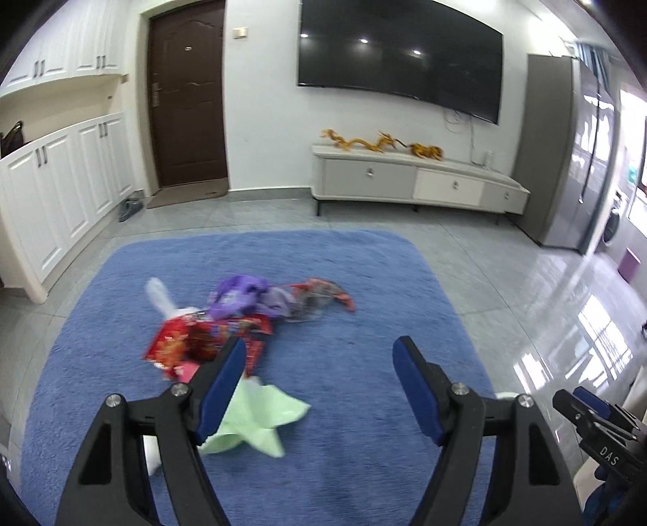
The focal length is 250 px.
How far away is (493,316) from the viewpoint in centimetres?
87.8

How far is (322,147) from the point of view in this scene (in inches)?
54.39

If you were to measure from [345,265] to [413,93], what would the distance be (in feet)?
5.085

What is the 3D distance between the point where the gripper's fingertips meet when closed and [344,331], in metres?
0.137

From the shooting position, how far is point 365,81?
46.08 inches

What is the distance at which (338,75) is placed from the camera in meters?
1.135

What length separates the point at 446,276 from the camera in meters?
1.087

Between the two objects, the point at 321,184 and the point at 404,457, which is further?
the point at 321,184

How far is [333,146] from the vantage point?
1.413m

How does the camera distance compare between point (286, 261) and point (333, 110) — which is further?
point (333, 110)

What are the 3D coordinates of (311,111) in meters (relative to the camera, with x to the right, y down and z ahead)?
(-0.053, -1.014, 1.330)

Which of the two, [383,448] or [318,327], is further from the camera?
[318,327]

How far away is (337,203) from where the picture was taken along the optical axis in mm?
1662

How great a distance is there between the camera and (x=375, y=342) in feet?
0.820

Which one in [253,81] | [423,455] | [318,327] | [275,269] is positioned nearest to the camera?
[423,455]

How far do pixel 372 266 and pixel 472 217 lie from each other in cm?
179.7

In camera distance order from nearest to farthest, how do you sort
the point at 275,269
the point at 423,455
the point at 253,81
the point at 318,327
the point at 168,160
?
the point at 423,455 < the point at 318,327 < the point at 275,269 < the point at 253,81 < the point at 168,160

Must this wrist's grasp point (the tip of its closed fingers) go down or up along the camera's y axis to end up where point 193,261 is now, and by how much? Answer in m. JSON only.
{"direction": "up", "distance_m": 0.052}

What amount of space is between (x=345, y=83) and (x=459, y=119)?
892 mm

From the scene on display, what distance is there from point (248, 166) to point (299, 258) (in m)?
1.454

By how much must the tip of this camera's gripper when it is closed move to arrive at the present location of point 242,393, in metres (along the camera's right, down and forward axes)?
(-0.058, 0.056, 0.034)

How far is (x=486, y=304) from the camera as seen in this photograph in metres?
0.933

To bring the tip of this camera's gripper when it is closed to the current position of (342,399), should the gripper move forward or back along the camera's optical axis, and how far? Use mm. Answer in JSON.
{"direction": "forward", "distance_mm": 69}

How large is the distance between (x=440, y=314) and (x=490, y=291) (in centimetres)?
99.3

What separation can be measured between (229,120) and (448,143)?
1.544 m

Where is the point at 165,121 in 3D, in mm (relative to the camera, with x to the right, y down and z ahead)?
(-1435, -1399, 1655)

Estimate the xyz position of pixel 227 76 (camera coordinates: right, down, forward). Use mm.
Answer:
(-583, -1237, 1121)
